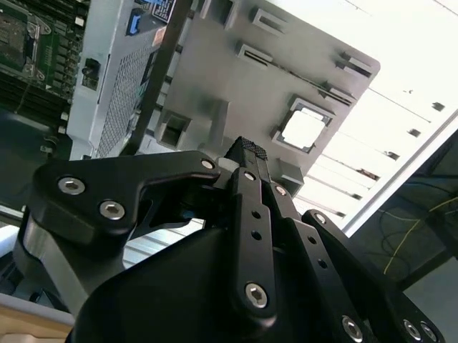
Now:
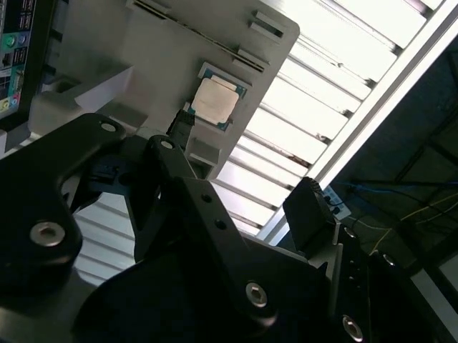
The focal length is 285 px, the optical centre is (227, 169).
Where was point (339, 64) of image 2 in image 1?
[410, 91]
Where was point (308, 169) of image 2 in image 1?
[376, 181]
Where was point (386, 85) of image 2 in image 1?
[452, 110]
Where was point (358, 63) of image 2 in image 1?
[428, 91]
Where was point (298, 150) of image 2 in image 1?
[366, 164]
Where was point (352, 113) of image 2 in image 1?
[419, 133]
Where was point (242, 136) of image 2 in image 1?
[320, 156]
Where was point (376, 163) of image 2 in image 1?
hidden
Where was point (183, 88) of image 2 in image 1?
[273, 118]
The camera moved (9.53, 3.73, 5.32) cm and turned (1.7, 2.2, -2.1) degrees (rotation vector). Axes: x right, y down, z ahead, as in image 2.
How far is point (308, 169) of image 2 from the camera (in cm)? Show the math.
In image 1: (376, 181)
Lens distortion: small
With the camera's turn undone = (376, 181) rotated by (-1.7, -2.2, 2.1) degrees = (362, 194)
Shift in x = 362 - 308 = 54 px
Pixels from centre = 362 - 227 = 135 px
Depth = (focal length * move right - pixels from centre * move ahead) / shift = (285 * 9.53 - 135 * 5.32) / 54 = (2716.05 - 718.2) / 54 = 1997.85 / 54 = 37.0 cm
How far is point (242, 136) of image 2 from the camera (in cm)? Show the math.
In image 1: (320, 156)
Lens distortion: small
With the camera's turn undone = (320, 156) rotated by (-1.7, -2.2, 2.1) degrees = (308, 168)
Shift in x = 308 - 242 = 66 px
Pixels from centre = 308 - 227 = 81 px
Depth = (focal length * move right - pixels from centre * move ahead) / shift = (285 * 9.53 - 81 * 5.32) / 66 = (2716.05 - 430.92) / 66 = 2285.13 / 66 = 34.6 cm
